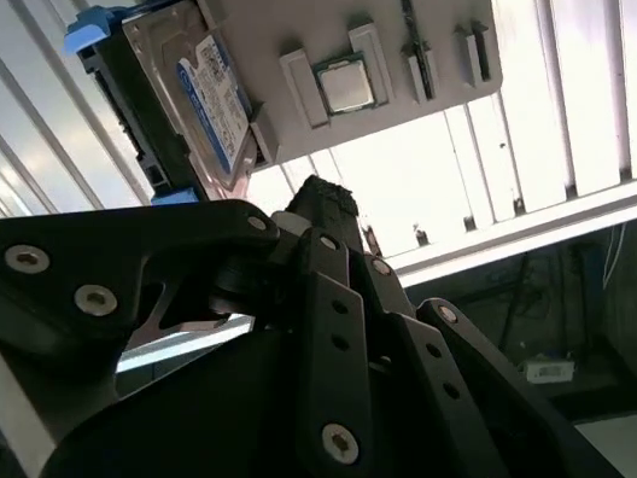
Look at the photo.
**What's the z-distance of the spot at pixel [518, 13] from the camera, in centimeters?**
Roughly 31.4 centimeters from the viewpoint.

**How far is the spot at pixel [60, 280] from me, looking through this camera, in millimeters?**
The depth is 72 millimeters.

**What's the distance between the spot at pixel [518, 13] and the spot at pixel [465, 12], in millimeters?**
approx 38 millimeters

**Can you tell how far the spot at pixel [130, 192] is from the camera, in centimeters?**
Estimated at 38.3 centimeters.

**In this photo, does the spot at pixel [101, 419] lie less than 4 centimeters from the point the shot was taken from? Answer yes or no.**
No

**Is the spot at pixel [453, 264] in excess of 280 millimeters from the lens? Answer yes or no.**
Yes

